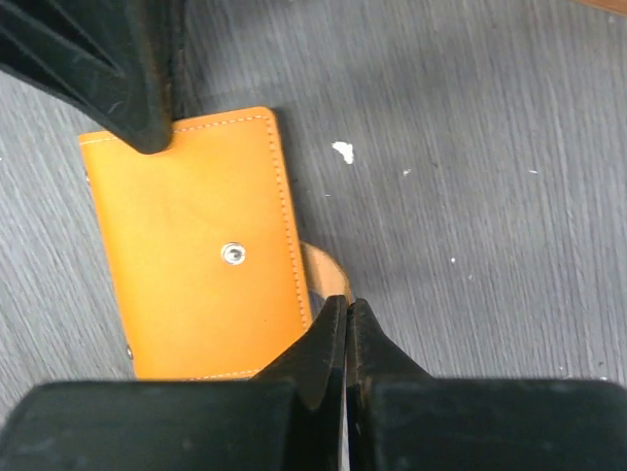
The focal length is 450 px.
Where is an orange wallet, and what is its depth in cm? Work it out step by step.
Pixel: (206, 249)
Endpoints: (110, 268), (294, 225)
Size in the image = sqrt((294 - 110)^2 + (268 - 225)^2) = 189 px
Actual size: about 7.4 cm
Distance = focal length * actual size / size in the image = 450 * 7.4 / 189 = 17.6 cm
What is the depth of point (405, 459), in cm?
3.0
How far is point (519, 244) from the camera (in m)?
0.200
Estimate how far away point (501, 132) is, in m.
0.186
